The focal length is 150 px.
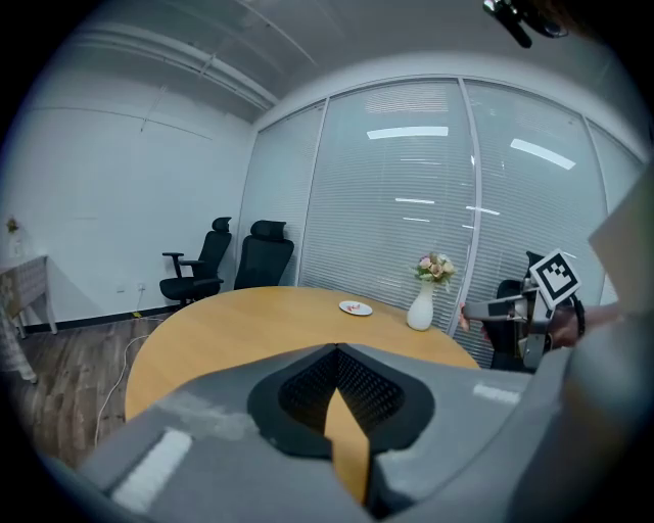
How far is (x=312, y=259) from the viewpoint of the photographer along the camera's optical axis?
113.9cm

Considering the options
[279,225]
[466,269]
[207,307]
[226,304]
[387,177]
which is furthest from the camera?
[279,225]

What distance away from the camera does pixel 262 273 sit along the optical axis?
1147 mm

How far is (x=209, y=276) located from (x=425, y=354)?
5.884 ft

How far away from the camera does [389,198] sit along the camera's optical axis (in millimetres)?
825

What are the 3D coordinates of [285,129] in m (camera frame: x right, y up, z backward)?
(-0.451, 1.368, -1.250)

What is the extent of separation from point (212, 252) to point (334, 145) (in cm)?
155.2

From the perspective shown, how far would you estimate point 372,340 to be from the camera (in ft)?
1.468

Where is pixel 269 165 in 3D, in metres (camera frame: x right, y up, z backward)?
(-0.620, 0.995, -1.368)

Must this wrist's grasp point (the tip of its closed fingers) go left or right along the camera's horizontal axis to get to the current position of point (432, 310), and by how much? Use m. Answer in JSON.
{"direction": "right", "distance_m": 0.403}

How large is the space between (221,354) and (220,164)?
6.856 ft

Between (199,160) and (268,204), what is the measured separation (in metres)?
1.076

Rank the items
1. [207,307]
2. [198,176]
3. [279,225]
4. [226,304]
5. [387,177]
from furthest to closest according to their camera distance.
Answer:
[198,176], [279,225], [387,177], [226,304], [207,307]

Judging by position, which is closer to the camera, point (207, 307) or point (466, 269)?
point (207, 307)

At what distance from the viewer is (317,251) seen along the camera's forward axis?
1110 millimetres

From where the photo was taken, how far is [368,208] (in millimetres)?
897

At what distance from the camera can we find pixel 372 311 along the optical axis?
694mm

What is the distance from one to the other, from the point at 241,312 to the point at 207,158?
1957mm

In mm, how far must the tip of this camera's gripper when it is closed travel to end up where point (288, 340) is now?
344

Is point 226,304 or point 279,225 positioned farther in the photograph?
point 279,225

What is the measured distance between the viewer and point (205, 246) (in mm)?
1466

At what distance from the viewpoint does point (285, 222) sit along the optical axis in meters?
1.181

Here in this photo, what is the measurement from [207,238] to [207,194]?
51.4 cm

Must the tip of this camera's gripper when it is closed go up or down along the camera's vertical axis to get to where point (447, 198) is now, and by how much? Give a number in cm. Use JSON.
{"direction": "up", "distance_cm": 39.3}

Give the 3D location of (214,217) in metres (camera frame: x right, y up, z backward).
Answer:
(-1.360, 0.542, -1.527)

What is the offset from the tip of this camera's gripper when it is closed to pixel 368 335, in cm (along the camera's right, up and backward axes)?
(11.9, -18.6, -36.3)

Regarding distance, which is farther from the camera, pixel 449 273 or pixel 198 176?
pixel 198 176
